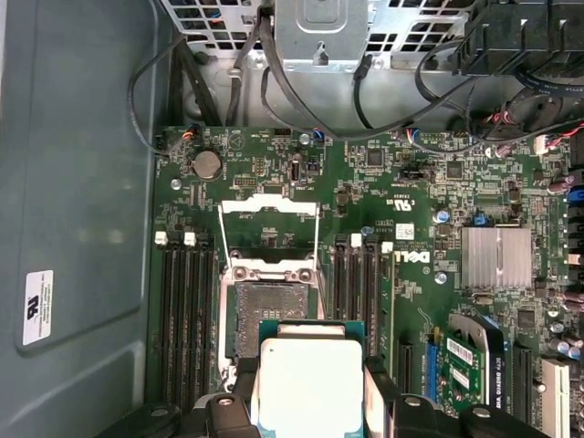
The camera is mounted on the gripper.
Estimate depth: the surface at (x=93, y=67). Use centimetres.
Somewhere near 19.3 centimeters.

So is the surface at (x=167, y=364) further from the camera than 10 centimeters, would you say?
Yes

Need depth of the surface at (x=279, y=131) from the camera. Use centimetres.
About 26.4 centimeters.

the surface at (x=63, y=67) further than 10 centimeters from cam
Yes

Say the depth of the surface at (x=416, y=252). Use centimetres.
Close to 26.1 centimeters.

